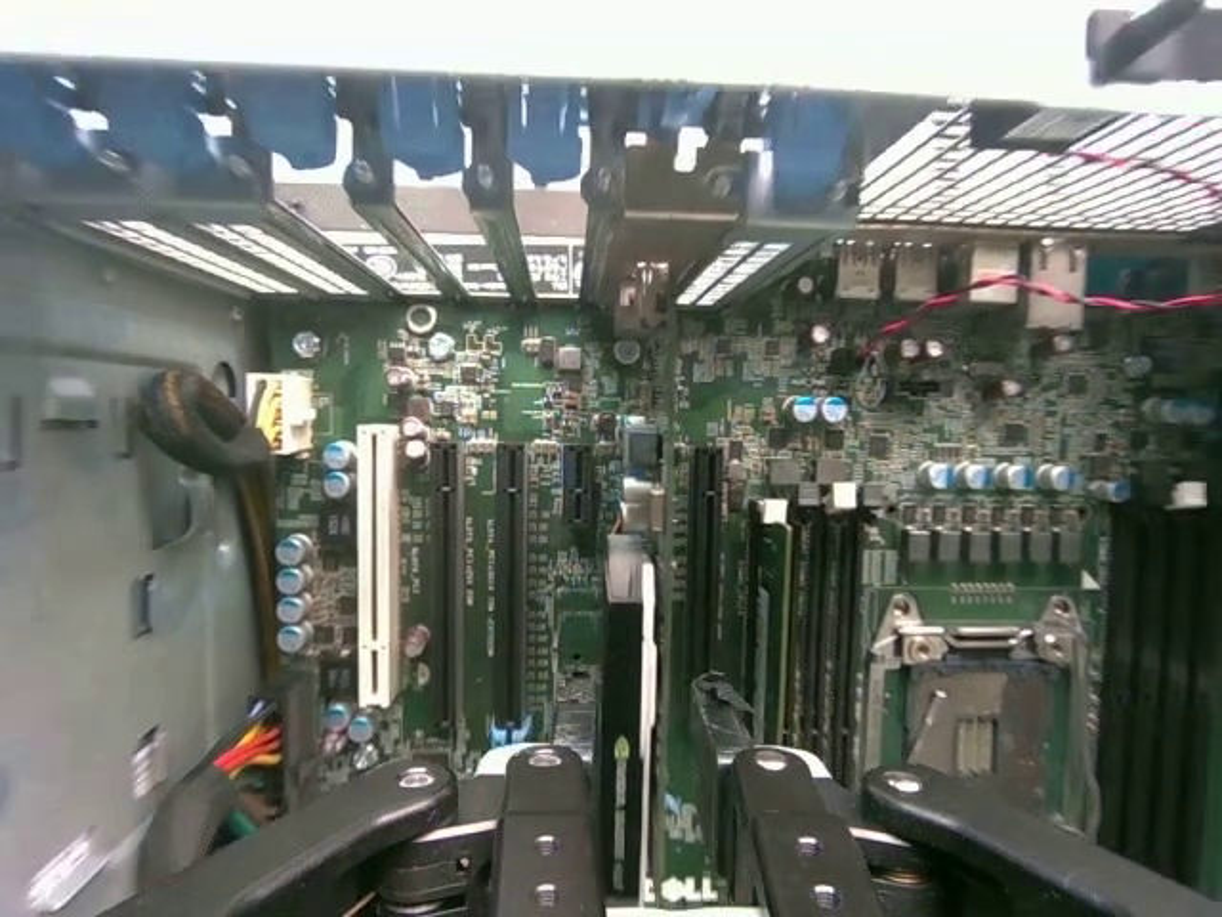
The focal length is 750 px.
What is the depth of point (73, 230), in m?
0.142
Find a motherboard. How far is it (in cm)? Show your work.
Pixel: (863, 495)
Edges: (281, 626), (1110, 535)
Size in the image = √((1110 - 281)² + (626 - 535)²) = 834 px
Real size ≈ 27.5 cm
Depth = focal length × real size / size in the image = 750 × 27.5 / 834 = 24.7 cm
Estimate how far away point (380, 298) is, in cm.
22.9
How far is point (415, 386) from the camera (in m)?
0.237
